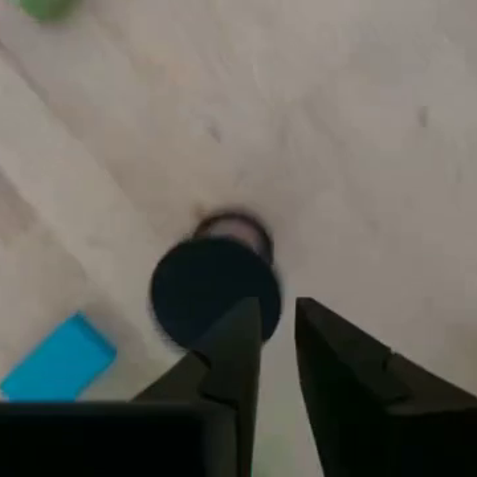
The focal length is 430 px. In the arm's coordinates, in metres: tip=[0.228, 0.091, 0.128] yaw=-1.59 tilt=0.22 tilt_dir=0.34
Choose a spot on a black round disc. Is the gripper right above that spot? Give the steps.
Black round disc: at (210, 273)
Spot straight below the gripper: (272, 275)
Offset right in the image ≈ -0.021 m
Offset up in the image ≈ 0.001 m
Image right, in the arm's axes = (cos(yaw), sin(yaw)) = (cos(-1.59), sin(-1.59)) = (-0.019, -1.000)
Image up, in the arm's axes = (-sin(yaw), cos(yaw)) = (1.000, -0.019)
Move = offset right · image right + offset up · image up = -0.021 · (-0.019, -1.000) + 0.001 · (1.000, -0.019) = (0.001, 0.021) m
Target = tip + move = (0.228, 0.091) + (0.001, 0.021) = (0.229, 0.112) m
Length of the move = √(0.001² + 0.021²) = 0.021 m
Lined up (within 0.02 m)? 0.021 ≥ 0.02, so no
